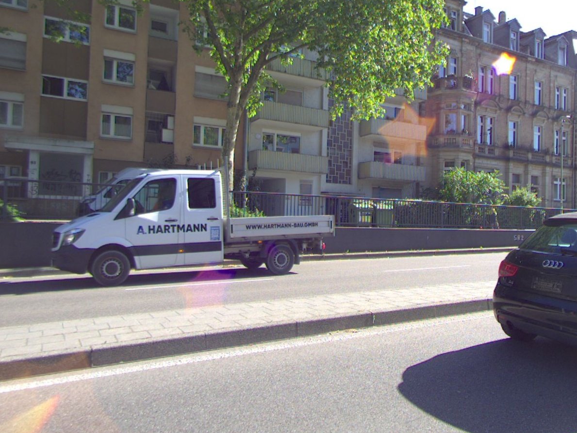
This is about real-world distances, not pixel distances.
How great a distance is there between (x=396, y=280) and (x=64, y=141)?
18.8 meters

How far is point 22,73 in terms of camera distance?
23.7m

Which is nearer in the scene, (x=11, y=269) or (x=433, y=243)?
(x=11, y=269)

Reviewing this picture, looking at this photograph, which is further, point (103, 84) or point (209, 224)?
point (103, 84)

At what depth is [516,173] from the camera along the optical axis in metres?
39.5

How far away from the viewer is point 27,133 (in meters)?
22.2

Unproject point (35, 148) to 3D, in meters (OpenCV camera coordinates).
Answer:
(-11.24, -2.96, 22.37)

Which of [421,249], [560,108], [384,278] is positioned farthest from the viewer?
[560,108]

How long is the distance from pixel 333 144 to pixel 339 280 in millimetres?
22645

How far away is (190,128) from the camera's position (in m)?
27.3

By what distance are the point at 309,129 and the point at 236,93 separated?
896 cm

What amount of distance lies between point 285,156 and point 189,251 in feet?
60.3

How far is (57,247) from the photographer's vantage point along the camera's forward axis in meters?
12.5

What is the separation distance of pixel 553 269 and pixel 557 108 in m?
45.2

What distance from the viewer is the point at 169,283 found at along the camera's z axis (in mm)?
9646

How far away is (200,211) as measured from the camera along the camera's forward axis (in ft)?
34.5

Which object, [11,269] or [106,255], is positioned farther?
[11,269]

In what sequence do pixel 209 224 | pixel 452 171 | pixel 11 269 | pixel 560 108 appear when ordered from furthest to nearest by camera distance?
pixel 560 108 → pixel 452 171 → pixel 11 269 → pixel 209 224

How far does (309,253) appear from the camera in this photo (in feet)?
38.2

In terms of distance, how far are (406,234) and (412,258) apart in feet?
10.7

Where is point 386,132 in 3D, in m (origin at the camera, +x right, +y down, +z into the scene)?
(6.61, -5.41, 31.49)

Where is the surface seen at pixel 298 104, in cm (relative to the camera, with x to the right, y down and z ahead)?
(66, -644, 2849)

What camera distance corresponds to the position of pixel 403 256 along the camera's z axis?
14.8m
